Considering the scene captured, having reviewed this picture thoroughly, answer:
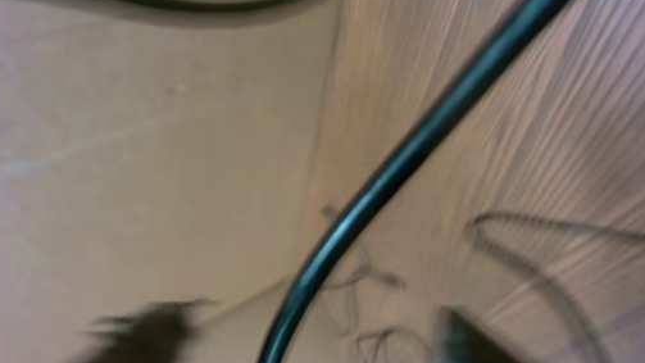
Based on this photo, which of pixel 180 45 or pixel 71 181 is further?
pixel 71 181

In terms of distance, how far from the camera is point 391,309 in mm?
736

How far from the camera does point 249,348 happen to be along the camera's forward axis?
1055 mm

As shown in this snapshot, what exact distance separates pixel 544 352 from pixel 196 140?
49.9 cm

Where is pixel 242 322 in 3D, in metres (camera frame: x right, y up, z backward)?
(-0.208, -0.369, -1.091)

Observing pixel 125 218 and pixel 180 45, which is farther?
pixel 125 218

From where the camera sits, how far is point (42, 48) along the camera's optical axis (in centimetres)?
35.5

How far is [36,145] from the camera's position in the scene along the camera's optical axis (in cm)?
41.6

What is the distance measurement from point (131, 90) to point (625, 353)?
1.845 feet

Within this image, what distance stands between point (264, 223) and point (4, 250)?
43.2cm

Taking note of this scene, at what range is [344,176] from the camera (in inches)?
26.90

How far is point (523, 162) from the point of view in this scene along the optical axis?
410 mm

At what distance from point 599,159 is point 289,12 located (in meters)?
0.358

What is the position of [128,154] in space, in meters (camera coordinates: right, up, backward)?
(-0.234, 0.033, -0.497)

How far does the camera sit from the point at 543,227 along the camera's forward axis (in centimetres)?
42.3

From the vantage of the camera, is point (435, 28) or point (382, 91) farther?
point (382, 91)

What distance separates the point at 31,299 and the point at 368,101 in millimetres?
545

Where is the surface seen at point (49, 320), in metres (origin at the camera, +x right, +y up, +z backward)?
(-0.421, -0.214, -0.632)

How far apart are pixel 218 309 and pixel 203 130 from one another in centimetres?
59.9

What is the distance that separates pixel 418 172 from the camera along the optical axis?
0.538m

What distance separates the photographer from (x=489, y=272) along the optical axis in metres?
0.508

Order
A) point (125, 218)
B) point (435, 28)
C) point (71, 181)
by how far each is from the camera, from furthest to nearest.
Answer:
point (125, 218), point (71, 181), point (435, 28)

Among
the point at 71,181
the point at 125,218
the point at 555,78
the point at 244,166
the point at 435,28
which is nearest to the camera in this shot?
the point at 555,78
